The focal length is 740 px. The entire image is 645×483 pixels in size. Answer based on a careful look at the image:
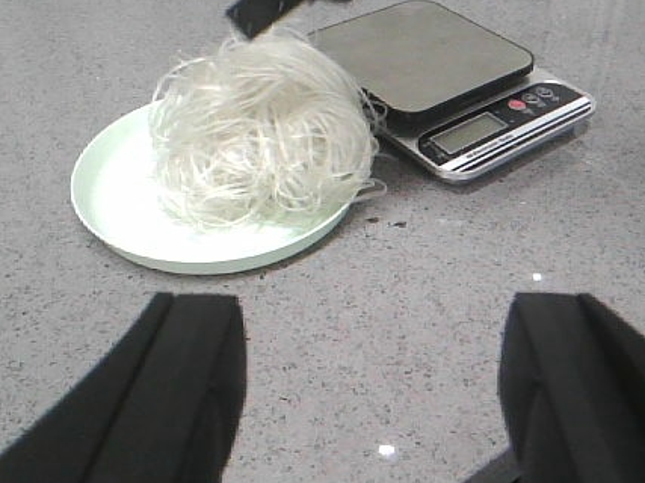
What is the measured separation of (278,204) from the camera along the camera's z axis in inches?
16.79

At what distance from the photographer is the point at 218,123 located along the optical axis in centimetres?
44.0

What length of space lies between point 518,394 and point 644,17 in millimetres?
649

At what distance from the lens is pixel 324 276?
1.385 ft

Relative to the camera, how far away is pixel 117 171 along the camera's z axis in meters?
0.492

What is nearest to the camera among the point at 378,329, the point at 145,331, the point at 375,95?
the point at 145,331

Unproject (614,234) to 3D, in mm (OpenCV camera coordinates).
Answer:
(175, -4, 437)

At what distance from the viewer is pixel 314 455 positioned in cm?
34.1

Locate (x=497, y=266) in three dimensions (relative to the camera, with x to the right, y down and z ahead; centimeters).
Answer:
(10.0, 1.4, 42.2)

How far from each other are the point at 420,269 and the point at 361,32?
23.3 cm

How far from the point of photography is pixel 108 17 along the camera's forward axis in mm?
686

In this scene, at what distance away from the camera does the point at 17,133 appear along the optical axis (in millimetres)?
544

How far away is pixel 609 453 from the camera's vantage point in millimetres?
83

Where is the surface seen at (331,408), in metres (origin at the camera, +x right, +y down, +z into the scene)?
(0.005, 0.078, 0.359)

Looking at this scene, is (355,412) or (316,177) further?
(316,177)

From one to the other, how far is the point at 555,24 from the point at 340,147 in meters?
0.326

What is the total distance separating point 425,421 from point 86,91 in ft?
1.267

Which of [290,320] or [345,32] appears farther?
[345,32]

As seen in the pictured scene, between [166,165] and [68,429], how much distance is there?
0.374 m

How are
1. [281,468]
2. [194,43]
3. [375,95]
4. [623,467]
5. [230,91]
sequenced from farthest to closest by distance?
[194,43] → [375,95] → [230,91] → [281,468] → [623,467]

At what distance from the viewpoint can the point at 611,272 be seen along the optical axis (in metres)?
0.415

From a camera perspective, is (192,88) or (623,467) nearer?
(623,467)

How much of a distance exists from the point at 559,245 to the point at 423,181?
98 millimetres
